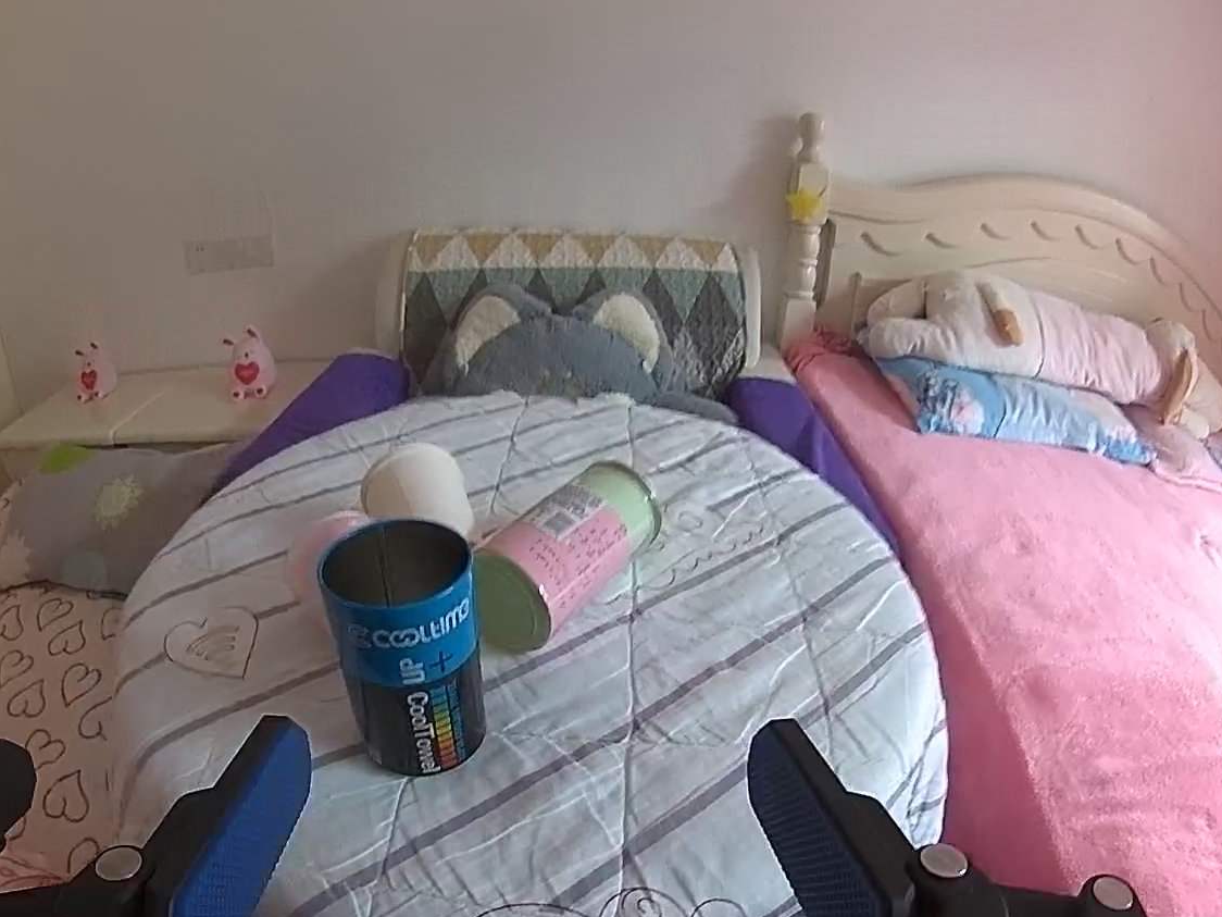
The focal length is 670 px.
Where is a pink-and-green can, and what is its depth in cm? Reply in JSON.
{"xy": [577, 554], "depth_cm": 37.6}
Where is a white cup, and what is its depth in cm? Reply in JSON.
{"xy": [416, 488], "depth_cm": 42.3}
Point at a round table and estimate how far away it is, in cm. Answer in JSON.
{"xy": [648, 766], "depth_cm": 31.1}
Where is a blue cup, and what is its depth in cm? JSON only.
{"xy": [411, 652], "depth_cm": 26.4}
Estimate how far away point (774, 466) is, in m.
0.569
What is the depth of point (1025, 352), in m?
1.017
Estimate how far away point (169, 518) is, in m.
1.083
